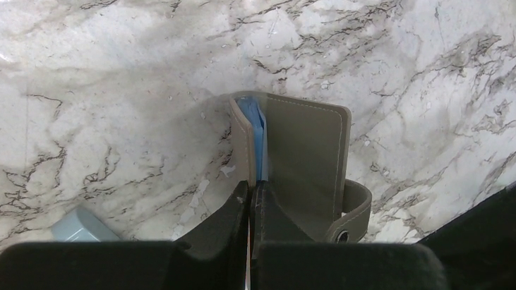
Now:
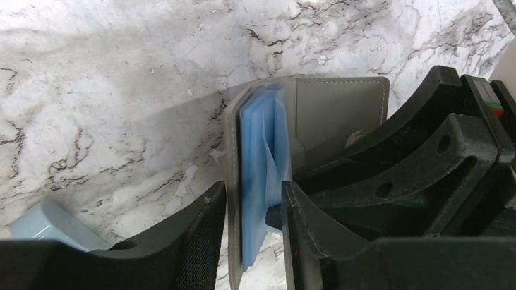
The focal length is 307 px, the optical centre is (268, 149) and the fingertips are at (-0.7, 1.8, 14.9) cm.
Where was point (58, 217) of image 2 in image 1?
[89, 222]
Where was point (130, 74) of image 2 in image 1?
[152, 101]
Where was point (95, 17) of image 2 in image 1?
[124, 56]
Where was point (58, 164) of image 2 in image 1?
[91, 177]
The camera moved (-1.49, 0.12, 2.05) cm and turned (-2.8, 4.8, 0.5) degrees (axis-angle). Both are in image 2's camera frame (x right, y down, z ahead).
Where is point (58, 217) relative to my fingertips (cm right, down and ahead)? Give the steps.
Same point in image 1: (89, 222)
Lens distortion: small
With the camera's turn undone = (89, 222) rotated by (2.8, -4.8, -0.5) degrees = (56, 212)
Disparity in y = 212 - 217 = -5 px, too small to triangulate
Depth by eye ~ 14.8 cm
Right of the camera ~ -10.3 cm
Down from the camera ~ 3.3 cm
Offset = (right, down, depth) - fingertips = (-10.3, 3.3, 14.8) - (-0.7, 1.8, 14.9) = (-9.6, 1.5, -0.1) cm
Would the fingertips close on that exact spot? no
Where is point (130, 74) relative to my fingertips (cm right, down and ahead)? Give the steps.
Same point in image 1: (152, 101)
Lens distortion: small
With the camera's turn undone = (152, 101) rotated by (2.8, -4.8, -0.5) degrees = (120, 85)
Disparity in y = 85 - 74 = 11 px
Pixels from centre = 85 - 149 = -64 px
Depth = (focal length * move down - pixels from centre * move ahead) / disparity = (307 * 0.12 - (-64) * 2.05) / 11 = (36.84 - (-131.2)) / 11 = 168.04 / 11 = 15.3 cm
Right of the camera = (x - centre x) * depth / focal length = (130 - 268) * 15.3 / 307 = -6.9 cm
Down from the camera = (y - centre y) * depth / focal length = (74 - 149) * 15.3 / 307 = -3.7 cm
Offset = (right, down, depth) - fingertips = (-6.9, -3.7, 15.3) - (-0.7, 1.8, 14.9) = (-6.2, -5.5, 0.4) cm
Would the fingertips close on that exact spot? no
